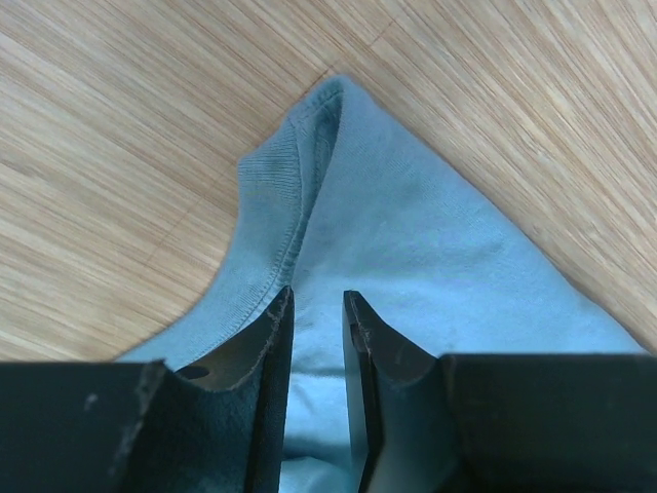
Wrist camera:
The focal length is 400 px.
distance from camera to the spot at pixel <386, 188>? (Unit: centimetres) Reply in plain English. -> The spot at pixel <386, 188> appears at a camera distance of 14.8 cm.
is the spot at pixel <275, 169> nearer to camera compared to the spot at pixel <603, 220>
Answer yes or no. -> yes
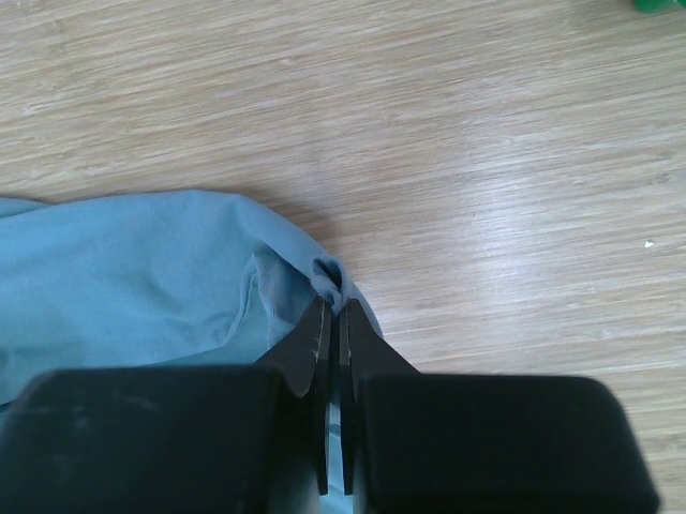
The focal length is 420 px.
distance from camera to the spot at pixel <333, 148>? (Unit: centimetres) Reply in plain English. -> The spot at pixel <333, 148> appears at a camera distance of 23.1 cm.
